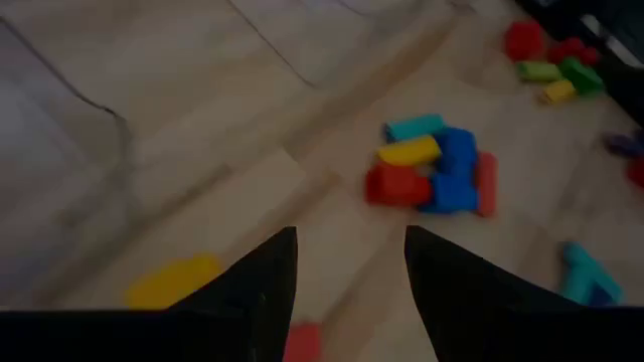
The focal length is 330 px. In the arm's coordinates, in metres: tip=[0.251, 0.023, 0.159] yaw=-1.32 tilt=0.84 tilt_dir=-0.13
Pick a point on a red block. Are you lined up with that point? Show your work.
Red block: pixel (396, 187)
Where the gripper would land if lowered straight down: (255, 291)
Offset right in the image ≈ 0.114 m
Offset up in the image ≈ 0.092 m
Image right, in the arm's axes = (cos(yaw), sin(yaw)) = (cos(-1.32), sin(-1.32)) = (0.248, -0.969)
Image up, in the arm's axes = (-sin(yaw), cos(yaw)) = (0.969, 0.248)
Move = offset right × image right + offset up × image up = 0.114 × (0.248, -0.969) + 0.092 × (0.969, 0.248) = (0.117, -0.088) m
New position = tip + move = (0.251, 0.023) + (0.117, -0.088) = (0.368, -0.065) m
Distance to move = √(0.117² + (-0.088)²) = 0.146 m
Lined up (within 0.02 m)? 0.146 ≥ 0.02, so no
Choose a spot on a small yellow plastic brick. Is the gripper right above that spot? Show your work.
Small yellow plastic brick: pixel (413, 152)
Where the gripper would land if lowered straight down: (255, 291)
Offset right in the image ≈ 0.147 m
Offset up in the image ≈ 0.141 m
Image right, in the arm's axes = (cos(yaw), sin(yaw)) = (cos(-1.32), sin(-1.32)) = (0.248, -0.969)
Image up, in the arm's axes = (-sin(yaw), cos(yaw)) = (0.969, 0.248)
Move = offset right × image right + offset up × image up = 0.147 × (0.248, -0.969) + 0.141 × (0.969, 0.248) = (0.173, -0.107) m
New position = tip + move = (0.251, 0.023) + (0.173, -0.107) = (0.424, -0.084) m
Distance to move = √(0.173² + (-0.107)²) = 0.203 m
Lined up (within 0.02 m)? 0.203 ≥ 0.02, so no
